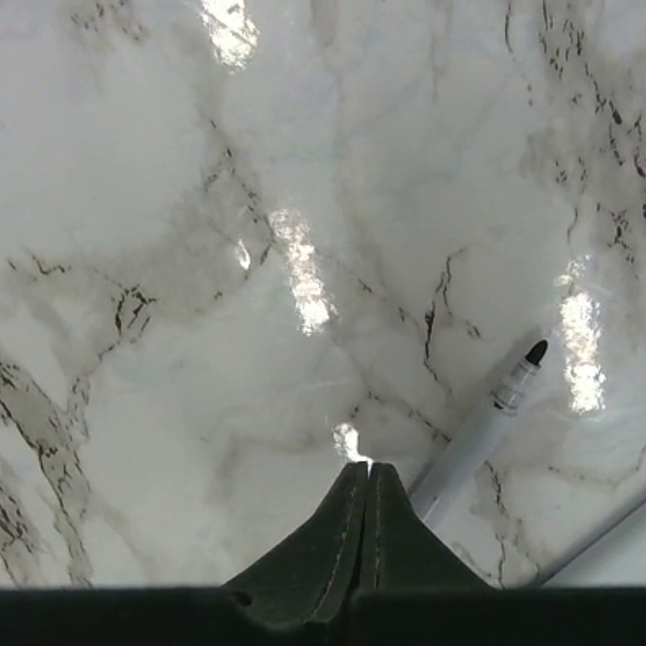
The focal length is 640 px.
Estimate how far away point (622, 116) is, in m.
0.12
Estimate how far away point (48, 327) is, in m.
0.15
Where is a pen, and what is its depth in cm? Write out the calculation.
Position in the image: (481, 430)
Opposite edges: (467, 417), (500, 442)
Span in the image = √((500 − 467)² + (442 − 417)²) = 41 px
Actual span ≈ 1.0 cm
Depth = focal length × actual span / span in the image = 640 × 1.0 / 41 = 15.6 cm
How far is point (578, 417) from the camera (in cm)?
15.0
